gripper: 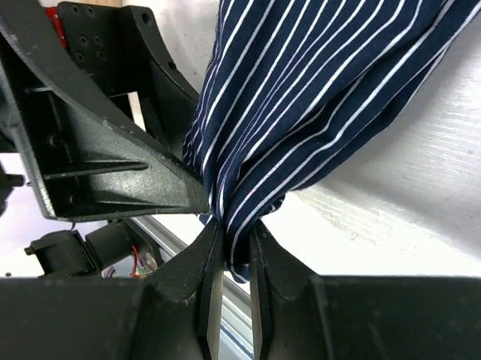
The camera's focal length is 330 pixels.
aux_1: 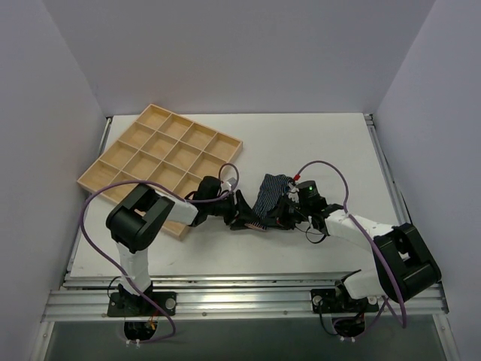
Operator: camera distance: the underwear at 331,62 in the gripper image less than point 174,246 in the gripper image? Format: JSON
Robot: {"result": true}
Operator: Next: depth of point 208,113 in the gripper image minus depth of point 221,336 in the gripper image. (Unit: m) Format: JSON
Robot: {"result_m": -0.276}
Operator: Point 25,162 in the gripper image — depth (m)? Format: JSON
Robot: {"result_m": 0.149}
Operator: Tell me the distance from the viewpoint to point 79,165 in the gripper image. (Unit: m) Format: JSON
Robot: {"result_m": 0.156}
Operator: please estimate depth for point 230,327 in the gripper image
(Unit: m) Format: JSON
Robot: {"result_m": 0.369}
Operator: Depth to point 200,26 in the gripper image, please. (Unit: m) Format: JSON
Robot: {"result_m": 0.202}
